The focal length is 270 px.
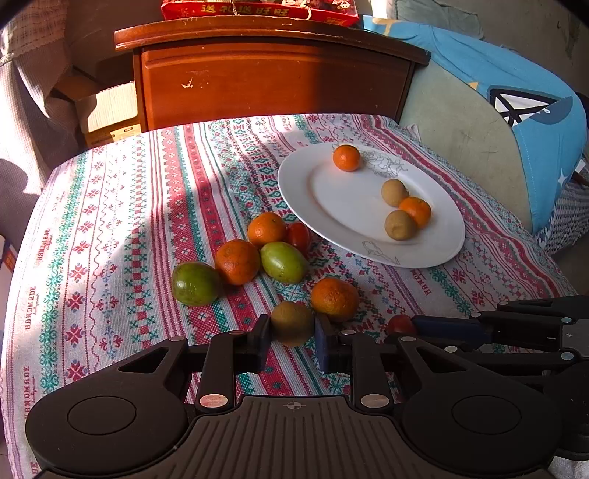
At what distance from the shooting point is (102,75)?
19.03 inches

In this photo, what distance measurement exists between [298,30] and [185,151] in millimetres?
224

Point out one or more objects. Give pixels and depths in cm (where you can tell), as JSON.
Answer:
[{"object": "red cherry tomato", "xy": [401, 324], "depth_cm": 16.7}, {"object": "brown kiwi", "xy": [292, 322], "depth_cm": 14.2}, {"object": "white plate", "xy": [331, 206], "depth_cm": 25.8}, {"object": "blue cover", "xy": [533, 122]}, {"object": "striped embroidered cloth", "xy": [110, 258], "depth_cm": 18.7}, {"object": "wooden cabinet", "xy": [272, 77], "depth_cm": 33.5}]

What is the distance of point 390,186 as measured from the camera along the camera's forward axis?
0.848ft

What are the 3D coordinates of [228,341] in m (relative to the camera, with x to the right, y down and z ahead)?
(-0.025, 0.032, 0.097)

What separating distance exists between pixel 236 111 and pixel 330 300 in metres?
0.324

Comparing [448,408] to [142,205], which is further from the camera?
[142,205]

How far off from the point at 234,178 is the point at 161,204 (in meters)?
0.082

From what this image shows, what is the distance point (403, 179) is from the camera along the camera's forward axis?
1.034 ft

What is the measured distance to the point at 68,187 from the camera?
0.235 metres

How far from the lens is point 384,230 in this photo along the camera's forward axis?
0.797 feet

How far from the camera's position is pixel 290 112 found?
1.275 feet

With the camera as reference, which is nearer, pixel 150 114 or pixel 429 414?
pixel 429 414

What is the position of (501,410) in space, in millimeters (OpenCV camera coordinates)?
(50, 38, 44)

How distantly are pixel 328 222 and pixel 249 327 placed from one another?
110 mm

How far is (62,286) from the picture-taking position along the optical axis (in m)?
0.161

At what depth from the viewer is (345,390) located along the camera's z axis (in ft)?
0.490

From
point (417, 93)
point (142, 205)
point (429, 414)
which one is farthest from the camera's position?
point (417, 93)
